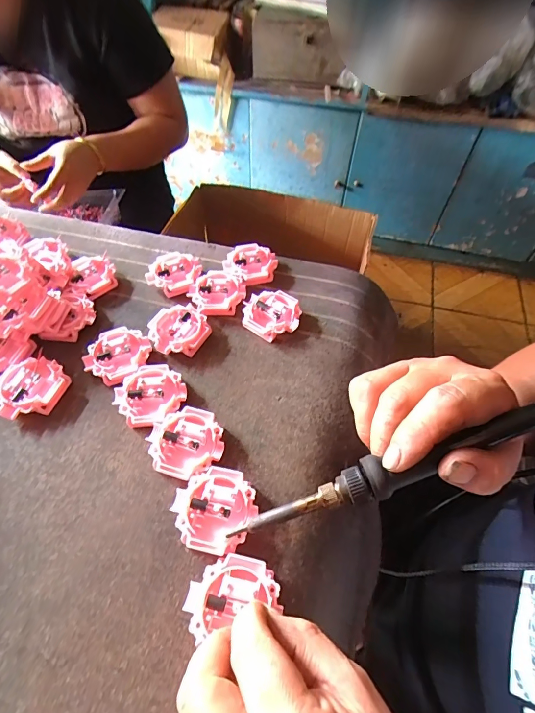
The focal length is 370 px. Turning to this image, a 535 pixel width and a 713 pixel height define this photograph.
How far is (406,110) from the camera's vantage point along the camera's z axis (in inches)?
40.46

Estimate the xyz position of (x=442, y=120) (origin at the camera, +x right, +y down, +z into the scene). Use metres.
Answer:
(0.507, -0.684, 1.075)

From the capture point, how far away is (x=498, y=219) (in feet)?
4.034

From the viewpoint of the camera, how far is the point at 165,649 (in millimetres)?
214

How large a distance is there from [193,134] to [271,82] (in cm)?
31.0

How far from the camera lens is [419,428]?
184mm

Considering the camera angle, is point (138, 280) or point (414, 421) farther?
point (138, 280)

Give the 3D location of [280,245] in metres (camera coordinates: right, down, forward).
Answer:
(0.031, -0.268, 0.892)

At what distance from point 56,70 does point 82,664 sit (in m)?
0.883

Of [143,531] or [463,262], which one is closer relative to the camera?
[143,531]

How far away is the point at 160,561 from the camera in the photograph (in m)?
0.240

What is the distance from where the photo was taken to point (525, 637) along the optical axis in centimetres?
24.6

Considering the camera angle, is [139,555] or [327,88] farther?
[327,88]

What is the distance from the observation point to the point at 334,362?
0.330m

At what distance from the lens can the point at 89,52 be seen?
66.9cm

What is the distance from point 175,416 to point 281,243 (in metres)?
0.685

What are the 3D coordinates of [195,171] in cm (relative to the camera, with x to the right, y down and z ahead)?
(-26.2, -67.1, 134.4)

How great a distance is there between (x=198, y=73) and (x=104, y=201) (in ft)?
2.044

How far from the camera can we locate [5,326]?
0.312 m

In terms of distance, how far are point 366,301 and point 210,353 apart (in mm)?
170

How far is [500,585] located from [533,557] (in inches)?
1.31

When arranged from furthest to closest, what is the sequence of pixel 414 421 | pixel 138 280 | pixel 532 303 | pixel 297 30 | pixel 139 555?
pixel 532 303 > pixel 297 30 > pixel 138 280 > pixel 139 555 > pixel 414 421

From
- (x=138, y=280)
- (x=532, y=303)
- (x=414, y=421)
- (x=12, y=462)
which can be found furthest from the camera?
(x=532, y=303)
